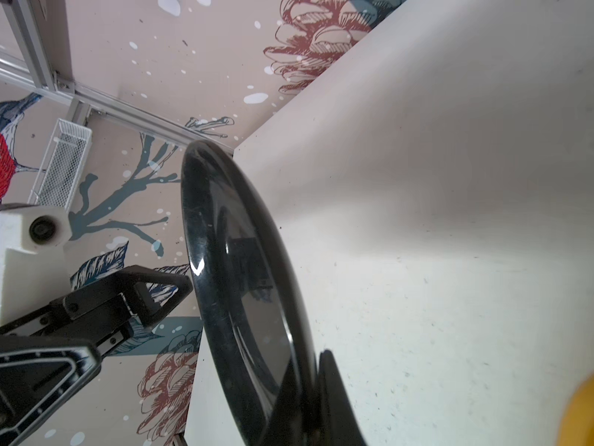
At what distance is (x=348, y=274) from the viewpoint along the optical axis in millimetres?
298

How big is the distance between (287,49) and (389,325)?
1.424ft

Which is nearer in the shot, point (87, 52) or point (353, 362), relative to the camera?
point (353, 362)

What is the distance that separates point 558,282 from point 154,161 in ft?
2.641

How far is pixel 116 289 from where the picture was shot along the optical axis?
26.2 cm

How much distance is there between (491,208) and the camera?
0.189 metres

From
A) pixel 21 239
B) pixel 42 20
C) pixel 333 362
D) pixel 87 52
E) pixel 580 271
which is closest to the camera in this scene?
pixel 333 362

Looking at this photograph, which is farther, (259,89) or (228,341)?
(259,89)

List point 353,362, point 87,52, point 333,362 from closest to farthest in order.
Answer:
point 333,362
point 353,362
point 87,52

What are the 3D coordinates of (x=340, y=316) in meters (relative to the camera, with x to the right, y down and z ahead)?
(0.053, 0.102, 0.294)

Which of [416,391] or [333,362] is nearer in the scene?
[333,362]

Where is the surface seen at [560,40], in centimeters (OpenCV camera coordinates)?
(19.7, -12.7, 17.2)

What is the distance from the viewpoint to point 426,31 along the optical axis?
27.1 centimetres

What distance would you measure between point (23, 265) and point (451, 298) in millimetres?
339

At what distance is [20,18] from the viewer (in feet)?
1.325

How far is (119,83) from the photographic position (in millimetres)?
585

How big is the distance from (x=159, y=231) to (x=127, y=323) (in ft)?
1.537

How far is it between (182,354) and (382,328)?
0.641 metres

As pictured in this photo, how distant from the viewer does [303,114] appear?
0.463 meters

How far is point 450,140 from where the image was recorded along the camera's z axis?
22.7cm

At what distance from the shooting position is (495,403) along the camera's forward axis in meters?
0.165

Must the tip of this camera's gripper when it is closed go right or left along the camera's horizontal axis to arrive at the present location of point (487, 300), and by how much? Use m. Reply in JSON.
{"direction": "right", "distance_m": 0.139}

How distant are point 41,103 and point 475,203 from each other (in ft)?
2.763

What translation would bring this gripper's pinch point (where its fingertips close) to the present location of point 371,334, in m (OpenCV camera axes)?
(0.073, 0.059, 0.160)

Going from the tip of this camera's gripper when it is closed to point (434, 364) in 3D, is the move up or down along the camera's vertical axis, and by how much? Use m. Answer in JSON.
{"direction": "down", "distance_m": 0.061}

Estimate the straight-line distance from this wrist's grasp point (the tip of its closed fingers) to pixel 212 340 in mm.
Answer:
112

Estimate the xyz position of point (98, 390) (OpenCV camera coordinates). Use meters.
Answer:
(-0.446, 0.354, 0.598)
